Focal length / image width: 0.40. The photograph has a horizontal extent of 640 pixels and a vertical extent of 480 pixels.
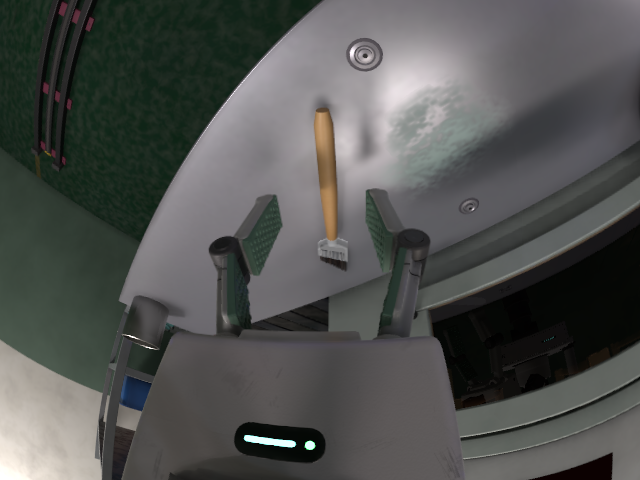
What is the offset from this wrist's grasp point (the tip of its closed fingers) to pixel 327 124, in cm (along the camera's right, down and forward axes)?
(0.4, -5.4, -1.5)

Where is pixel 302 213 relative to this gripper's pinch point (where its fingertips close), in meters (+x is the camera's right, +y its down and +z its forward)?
(-0.016, -0.008, 0.067)

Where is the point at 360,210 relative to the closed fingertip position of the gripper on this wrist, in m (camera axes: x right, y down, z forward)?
(0.034, -0.010, 0.061)

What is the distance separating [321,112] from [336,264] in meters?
0.172

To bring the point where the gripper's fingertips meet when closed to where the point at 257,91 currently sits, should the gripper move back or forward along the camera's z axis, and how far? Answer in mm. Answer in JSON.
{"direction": "back", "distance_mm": 20}

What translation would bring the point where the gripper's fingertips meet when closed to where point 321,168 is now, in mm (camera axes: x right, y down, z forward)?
(0, -34, 12)

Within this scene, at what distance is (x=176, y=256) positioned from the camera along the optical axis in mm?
290

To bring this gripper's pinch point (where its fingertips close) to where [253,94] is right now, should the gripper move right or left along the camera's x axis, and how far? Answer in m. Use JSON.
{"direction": "left", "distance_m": 0.042}

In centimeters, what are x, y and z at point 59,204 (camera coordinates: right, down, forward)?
(-183.1, -25.0, 113.2)

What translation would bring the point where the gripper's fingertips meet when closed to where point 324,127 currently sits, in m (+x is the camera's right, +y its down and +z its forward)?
(0.002, -0.052, -0.014)

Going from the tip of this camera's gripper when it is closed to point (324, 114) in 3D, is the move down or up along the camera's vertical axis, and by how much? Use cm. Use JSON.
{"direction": "up", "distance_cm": 5.8}

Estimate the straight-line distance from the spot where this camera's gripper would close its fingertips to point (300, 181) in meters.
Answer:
0.052

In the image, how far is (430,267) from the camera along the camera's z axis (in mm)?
264

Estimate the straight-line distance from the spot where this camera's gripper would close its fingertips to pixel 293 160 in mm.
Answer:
52

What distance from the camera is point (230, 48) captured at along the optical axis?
2.198 ft

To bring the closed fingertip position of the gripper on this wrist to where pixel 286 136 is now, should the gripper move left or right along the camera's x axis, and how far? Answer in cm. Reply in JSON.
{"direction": "left", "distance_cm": 2.4}

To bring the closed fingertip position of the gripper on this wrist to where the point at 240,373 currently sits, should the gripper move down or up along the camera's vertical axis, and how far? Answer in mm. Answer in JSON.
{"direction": "down", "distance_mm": 47}

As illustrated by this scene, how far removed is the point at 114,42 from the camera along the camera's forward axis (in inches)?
21.70
